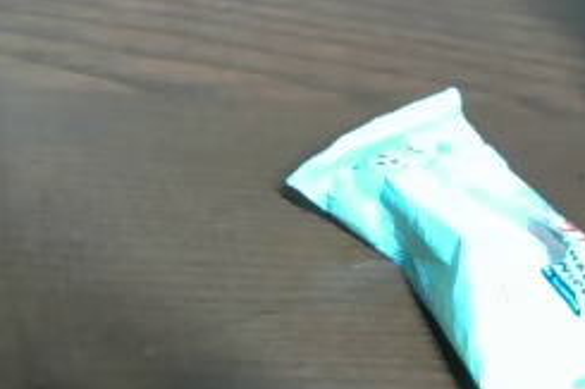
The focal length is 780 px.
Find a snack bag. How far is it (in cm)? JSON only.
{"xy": [543, 311], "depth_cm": 22.9}
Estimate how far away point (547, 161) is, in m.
0.32
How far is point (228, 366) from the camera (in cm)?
23.3
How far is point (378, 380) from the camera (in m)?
0.24
